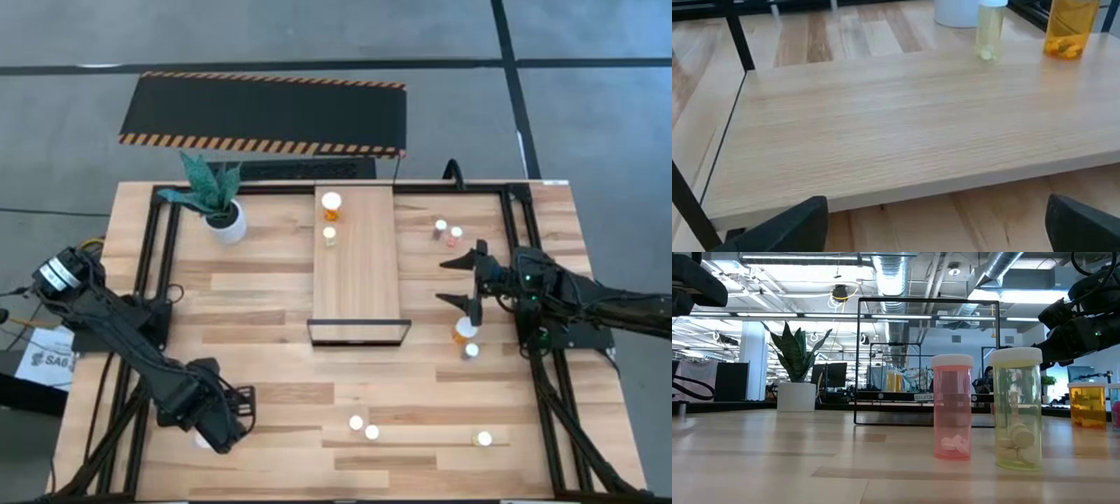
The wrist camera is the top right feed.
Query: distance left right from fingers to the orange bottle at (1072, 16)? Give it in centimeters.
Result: For the orange bottle at (1072, 16): 15.4 cm right.
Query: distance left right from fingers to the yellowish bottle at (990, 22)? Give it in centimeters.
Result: For the yellowish bottle at (990, 22): 7.2 cm right.
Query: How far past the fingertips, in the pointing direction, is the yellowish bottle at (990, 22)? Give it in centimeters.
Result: Around 26.6 cm forward.
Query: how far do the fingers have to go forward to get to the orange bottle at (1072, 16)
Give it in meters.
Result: 0.271 m ahead.
